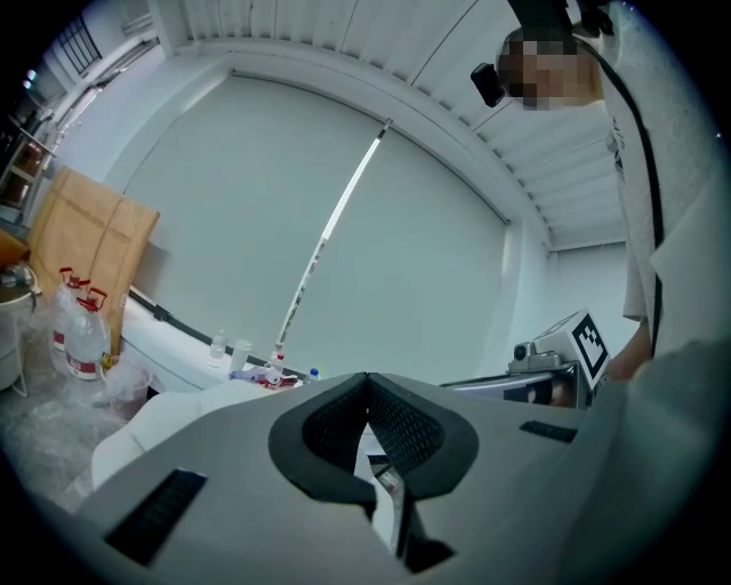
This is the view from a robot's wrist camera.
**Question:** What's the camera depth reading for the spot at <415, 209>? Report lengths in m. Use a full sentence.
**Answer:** Looking through the camera, the spot at <415, 209> is about 1.3 m away.

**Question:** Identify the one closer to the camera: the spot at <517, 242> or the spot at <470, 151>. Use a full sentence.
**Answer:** Comparing the spot at <517, 242> with the spot at <470, 151>, the nearer to the camera is the spot at <470, 151>.

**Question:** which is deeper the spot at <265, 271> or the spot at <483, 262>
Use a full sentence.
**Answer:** Measured from the camera, the farther of the spot at <265, 271> and the spot at <483, 262> is the spot at <483, 262>.

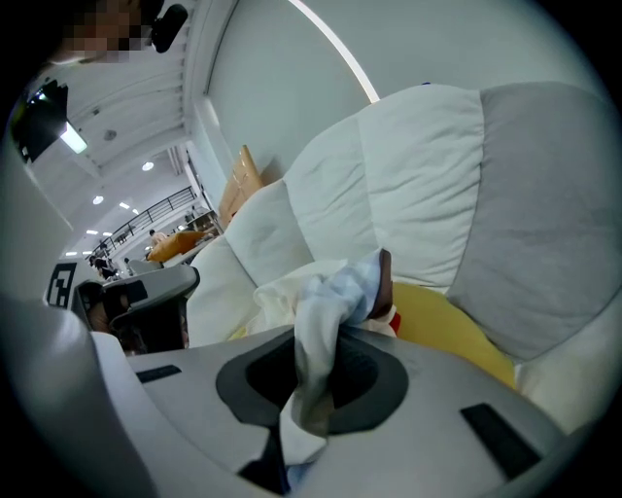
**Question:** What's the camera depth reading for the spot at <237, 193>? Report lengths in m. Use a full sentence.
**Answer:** Looking through the camera, the spot at <237, 193> is about 1.5 m away.

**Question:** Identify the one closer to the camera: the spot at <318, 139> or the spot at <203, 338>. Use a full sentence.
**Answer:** Comparing the spot at <318, 139> with the spot at <203, 338>, the nearer to the camera is the spot at <203, 338>.

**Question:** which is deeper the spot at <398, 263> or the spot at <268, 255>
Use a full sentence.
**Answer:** Measured from the camera, the farther of the spot at <398, 263> and the spot at <268, 255> is the spot at <268, 255>.

